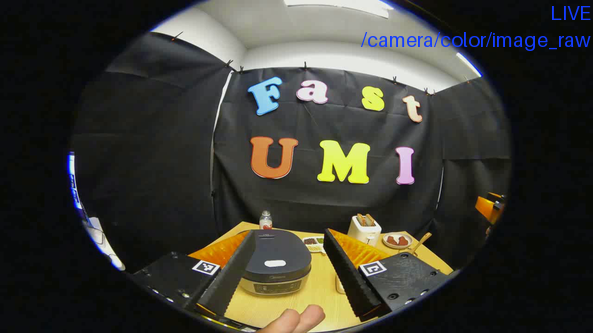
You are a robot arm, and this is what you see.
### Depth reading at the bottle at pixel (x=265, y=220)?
63 cm.

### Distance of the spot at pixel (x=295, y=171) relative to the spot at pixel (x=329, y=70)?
93 cm.

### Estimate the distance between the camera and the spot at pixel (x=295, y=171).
90 cm.

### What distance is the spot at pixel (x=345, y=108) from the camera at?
89 cm.

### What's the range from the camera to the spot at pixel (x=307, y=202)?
88 cm.

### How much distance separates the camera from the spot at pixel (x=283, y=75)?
93 cm.

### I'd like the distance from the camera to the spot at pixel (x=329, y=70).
90 cm.

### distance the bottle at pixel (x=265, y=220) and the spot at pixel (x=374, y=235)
49 cm.

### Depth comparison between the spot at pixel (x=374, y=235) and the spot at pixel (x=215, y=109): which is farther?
The spot at pixel (x=215, y=109).

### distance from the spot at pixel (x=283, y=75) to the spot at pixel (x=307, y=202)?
106 cm.

